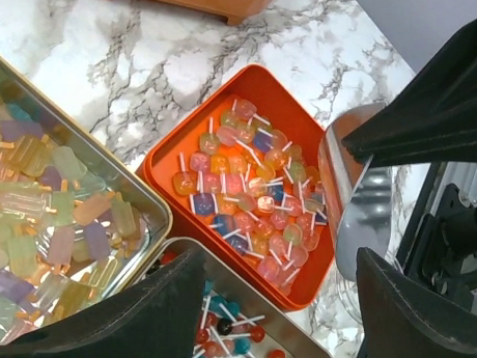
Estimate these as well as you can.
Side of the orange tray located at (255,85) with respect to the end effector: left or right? Easy: left.
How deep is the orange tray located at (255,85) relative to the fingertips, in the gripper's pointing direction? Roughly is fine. That'd be 29 cm.
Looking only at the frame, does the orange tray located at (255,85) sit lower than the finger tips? No.
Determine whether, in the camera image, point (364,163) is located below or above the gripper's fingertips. In the camera image, point (364,163) is above the gripper's fingertips.
